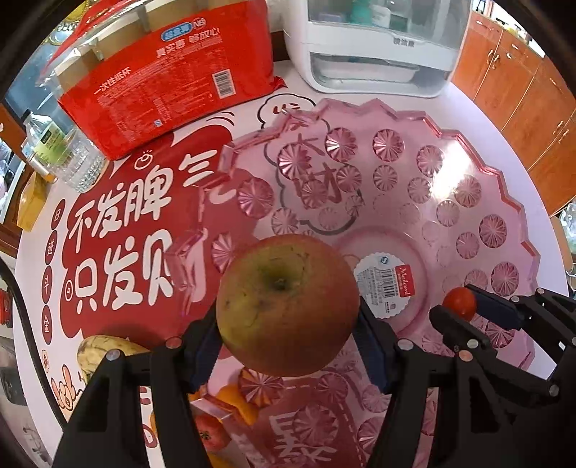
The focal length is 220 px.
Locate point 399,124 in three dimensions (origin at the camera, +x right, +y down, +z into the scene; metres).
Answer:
(0.098, -0.103, 0.153)

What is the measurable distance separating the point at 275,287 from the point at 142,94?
0.277 metres

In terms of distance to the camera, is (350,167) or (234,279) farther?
(350,167)

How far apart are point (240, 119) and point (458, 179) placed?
0.845 ft

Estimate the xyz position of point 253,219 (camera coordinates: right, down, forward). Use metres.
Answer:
(-0.023, -0.017, 0.153)

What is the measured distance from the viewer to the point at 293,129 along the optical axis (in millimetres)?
152

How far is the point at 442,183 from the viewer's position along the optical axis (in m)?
0.156

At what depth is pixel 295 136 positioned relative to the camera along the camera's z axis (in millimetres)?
155

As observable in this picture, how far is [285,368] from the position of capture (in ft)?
0.250

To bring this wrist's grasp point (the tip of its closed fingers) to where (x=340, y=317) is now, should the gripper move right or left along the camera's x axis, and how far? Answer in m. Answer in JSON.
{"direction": "right", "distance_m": 0.021}

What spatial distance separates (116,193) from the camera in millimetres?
229

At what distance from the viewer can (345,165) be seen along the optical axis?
6.79 inches

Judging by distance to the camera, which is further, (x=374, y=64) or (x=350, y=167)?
(x=374, y=64)

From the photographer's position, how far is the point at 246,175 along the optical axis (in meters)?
0.146

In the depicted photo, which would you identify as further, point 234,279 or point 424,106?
point 424,106

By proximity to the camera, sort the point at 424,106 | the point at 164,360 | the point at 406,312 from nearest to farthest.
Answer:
1. the point at 164,360
2. the point at 406,312
3. the point at 424,106

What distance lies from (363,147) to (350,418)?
0.225 meters

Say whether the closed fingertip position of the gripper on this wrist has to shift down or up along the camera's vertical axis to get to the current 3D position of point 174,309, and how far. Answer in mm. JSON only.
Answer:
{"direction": "down", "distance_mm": 23}

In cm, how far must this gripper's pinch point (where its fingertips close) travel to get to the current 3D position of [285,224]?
6.2

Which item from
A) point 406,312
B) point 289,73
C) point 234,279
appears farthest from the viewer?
point 289,73

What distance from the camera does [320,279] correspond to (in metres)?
0.080

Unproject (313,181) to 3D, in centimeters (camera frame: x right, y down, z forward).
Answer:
(2.1, -5.0, 17.2)

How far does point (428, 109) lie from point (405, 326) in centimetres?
31.4

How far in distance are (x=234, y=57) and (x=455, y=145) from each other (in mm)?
256

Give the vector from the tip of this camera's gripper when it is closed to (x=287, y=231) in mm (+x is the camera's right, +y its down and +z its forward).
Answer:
(1, -45, 38)

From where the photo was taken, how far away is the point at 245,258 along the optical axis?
89mm
